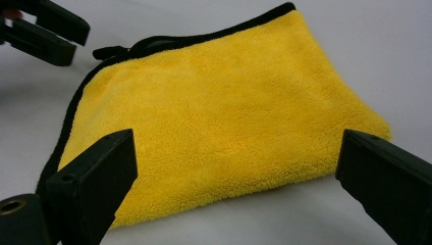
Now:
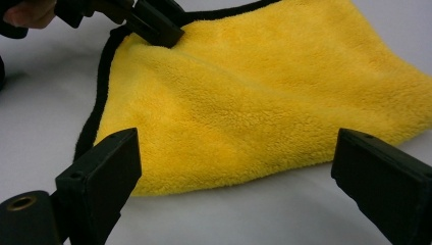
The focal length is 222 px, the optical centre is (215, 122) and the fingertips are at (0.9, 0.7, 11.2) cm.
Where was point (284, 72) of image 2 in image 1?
[243, 99]
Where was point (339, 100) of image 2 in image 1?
[290, 127]
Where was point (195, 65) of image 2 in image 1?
[163, 92]
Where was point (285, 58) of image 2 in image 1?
[246, 85]
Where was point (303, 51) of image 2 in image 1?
[262, 79]
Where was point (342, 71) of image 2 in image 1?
[296, 99]
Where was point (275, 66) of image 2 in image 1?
[236, 93]
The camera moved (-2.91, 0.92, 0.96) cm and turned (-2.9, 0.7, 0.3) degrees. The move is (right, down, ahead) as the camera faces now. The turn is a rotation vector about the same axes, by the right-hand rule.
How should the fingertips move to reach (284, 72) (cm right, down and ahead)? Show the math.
Same point in image 1: (243, 99)
Lens distortion: small
Without the rotation = (243, 99) rotated by (2.9, -0.7, -0.3) degrees = (240, 87)
Disparity in x = 240 - 284 = -44 px
Pixels from centre = 240 - 215 = 25 px
Depth = (focal length * move right - pixels from centre * move ahead) / disparity = (222 * (-2.91) - 25 * 0.96) / (-44) = (-646.02 - 24) / (-44) = -670.02 / (-44) = 15.2 cm
Right of the camera = (x - centre x) * depth / focal length = (284 - 215) * 15.2 / 222 = 4.7 cm
Down from the camera = (y - centre y) * depth / focal length = (72 - 122) * 15.2 / 222 = -3.4 cm
From the fingertips = (right, down, depth) - fingertips = (4.7, -3.4, 15.2) - (0.9, 0.7, 11.2) = (3.8, -4.1, 4.0) cm
If I closed now, would that point be between the fingertips? no
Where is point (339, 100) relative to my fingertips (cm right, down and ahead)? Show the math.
Same point in image 1: (290, 127)
Lens distortion: small
Without the rotation = (290, 127) rotated by (2.9, -0.7, -0.3) degrees = (287, 115)
Disparity in x = 287 - 339 = -52 px
Pixels from centre = 287 - 215 = 72 px
Depth = (focal length * move right - pixels from centre * move ahead) / disparity = (222 * (-2.91) - 72 * 0.96) / (-52) = (-646.02 - 69.12) / (-52) = -715.14 / (-52) = 13.8 cm
Right of the camera = (x - centre x) * depth / focal length = (339 - 215) * 13.8 / 222 = 7.7 cm
Down from the camera = (y - centre y) * depth / focal length = (100 - 122) * 13.8 / 222 = -1.4 cm
From the fingertips = (right, down, depth) - fingertips = (7.7, -1.4, 13.8) - (0.9, 0.7, 11.2) = (6.8, -2.1, 2.6) cm
If I closed now, would that point be between the fingertips? no
